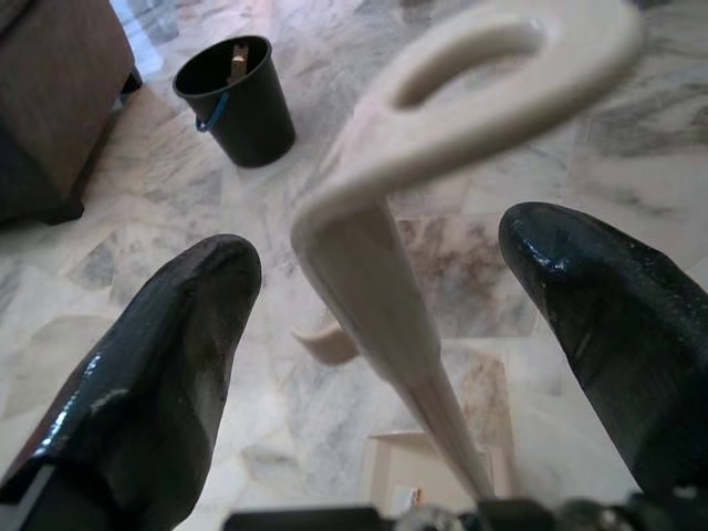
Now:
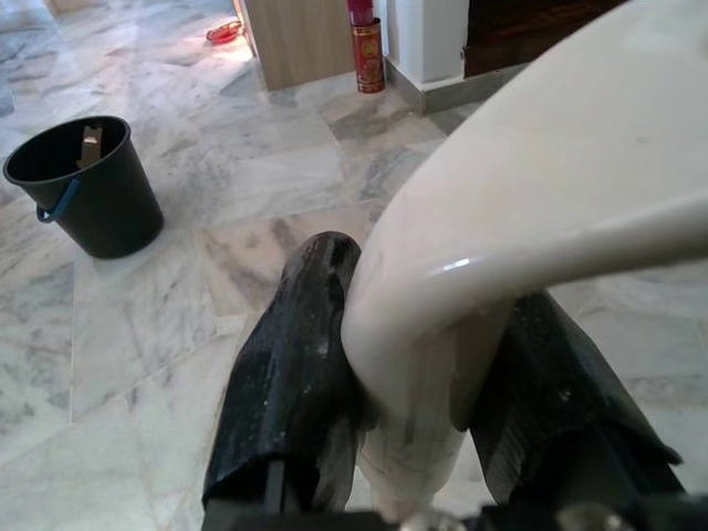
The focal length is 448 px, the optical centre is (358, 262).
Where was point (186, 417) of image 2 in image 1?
[303, 303]
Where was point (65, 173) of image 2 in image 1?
[218, 87]
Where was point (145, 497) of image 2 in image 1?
[268, 359]
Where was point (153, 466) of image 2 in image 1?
[275, 337]
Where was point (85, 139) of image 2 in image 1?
[234, 58]
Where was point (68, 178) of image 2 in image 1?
[219, 92]
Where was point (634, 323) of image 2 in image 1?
out of view
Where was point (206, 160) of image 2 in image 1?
[337, 80]
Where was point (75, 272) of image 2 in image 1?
[223, 178]
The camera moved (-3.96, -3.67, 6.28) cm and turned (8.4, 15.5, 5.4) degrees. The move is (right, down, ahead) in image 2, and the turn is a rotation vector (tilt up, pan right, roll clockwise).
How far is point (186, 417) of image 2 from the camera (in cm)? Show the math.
Match in image 1: (303, 303)
Lens distortion: small
Corrected for the turn = (303, 303) rotated by (-8.4, -15.5, -5.4) degrees = (177, 388)
Disparity in y = 388 − 417 = -29 px
Pixels from centre = 388 − 262 = 126 px
Depth = (focal length × move down − pixels from centre × move ahead) ÷ disparity = (448 × (-3.67) − 126 × 6.28) ÷ (-29) = (-1644.16 − 791.28) ÷ (-29) = -2435.44 ÷ (-29) = 84.0 cm
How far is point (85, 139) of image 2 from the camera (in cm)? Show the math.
Match in image 1: (234, 58)
Lens distortion: small
Corrected for the turn = (234, 58) rotated by (-8.4, -15.5, -5.4) degrees = (83, 132)
Disparity in y = 132 − 139 = -7 px, too small to triangulate
Depth by eye ≈ 110.1 cm
